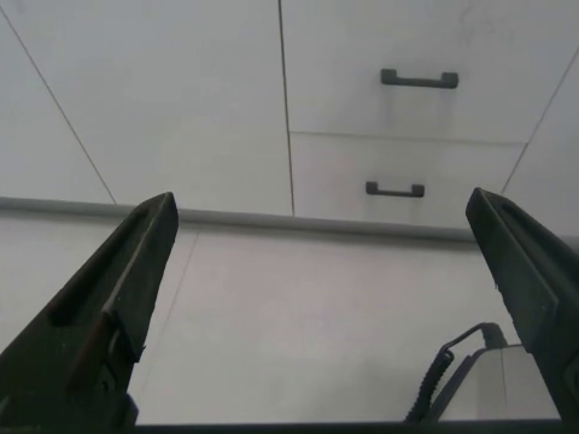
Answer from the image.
- I want to know how far pixel (189, 359) is from the camera.
- 0.73m
- I want to know how far pixel (168, 309) is from the camera.
- 0.80m
- I want to know how far pixel (105, 299) is from the camera.
- 0.08m
- I want to know how far pixel (247, 209) is from the camera.
- 0.80m
- I want to know how far pixel (101, 221) is from the camera.
- 0.95m
- I want to know how far pixel (216, 377) is from the camera.
- 0.71m
- So how far away from us is pixel (239, 21) in this picture?
- 0.52m
